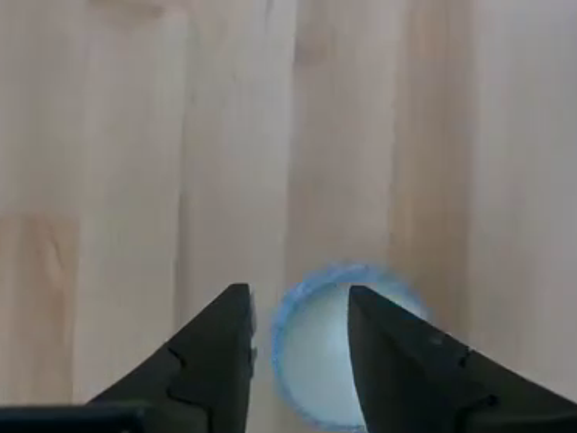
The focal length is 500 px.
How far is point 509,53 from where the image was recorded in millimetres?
277

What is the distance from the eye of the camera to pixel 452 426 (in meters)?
0.06

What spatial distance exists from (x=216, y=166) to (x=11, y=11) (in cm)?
13.5

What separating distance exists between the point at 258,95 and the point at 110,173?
0.09 meters

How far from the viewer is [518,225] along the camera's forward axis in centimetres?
27.6

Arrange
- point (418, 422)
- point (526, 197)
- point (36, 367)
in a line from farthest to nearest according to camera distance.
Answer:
point (526, 197) > point (36, 367) > point (418, 422)

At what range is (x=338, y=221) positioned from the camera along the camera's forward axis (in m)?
0.27

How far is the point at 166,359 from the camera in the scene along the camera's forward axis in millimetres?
70

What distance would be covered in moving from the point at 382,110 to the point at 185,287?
13.9 cm

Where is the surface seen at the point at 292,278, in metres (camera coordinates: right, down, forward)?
(0.002, 0.033, 0.264)

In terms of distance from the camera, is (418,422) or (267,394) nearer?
(418,422)

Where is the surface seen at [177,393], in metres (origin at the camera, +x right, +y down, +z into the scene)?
(-0.014, 0.022, 0.060)

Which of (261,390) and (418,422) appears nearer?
(418,422)

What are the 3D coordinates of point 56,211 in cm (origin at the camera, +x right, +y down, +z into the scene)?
(-12.0, -0.2, 25.3)

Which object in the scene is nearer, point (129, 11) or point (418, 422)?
point (418, 422)

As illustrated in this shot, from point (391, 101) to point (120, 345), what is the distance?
0.19 m

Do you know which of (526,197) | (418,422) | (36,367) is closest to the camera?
(418,422)

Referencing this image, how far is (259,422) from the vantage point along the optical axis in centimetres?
26.1

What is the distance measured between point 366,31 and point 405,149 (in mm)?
66

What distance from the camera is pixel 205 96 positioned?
262 millimetres

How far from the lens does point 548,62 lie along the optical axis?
279 millimetres

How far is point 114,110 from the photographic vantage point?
0.843 ft

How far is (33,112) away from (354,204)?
6.87 inches
